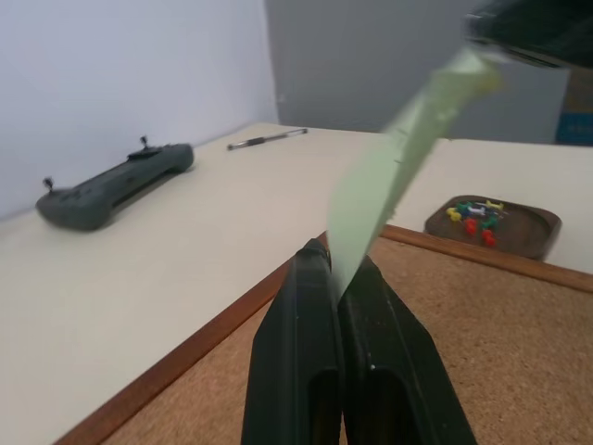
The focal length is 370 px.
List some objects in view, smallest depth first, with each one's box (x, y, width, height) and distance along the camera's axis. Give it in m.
1. cork board: [105, 238, 488, 207]; 0.185 m
2. brown wooden tray: [424, 196, 137, 64]; 0.286 m
3. colorful push pin: [464, 218, 13, 17]; 0.298 m
4. colorful push pin: [481, 216, 17, 13]; 0.299 m
5. black game controller: [36, 137, 158, 94]; 0.388 m

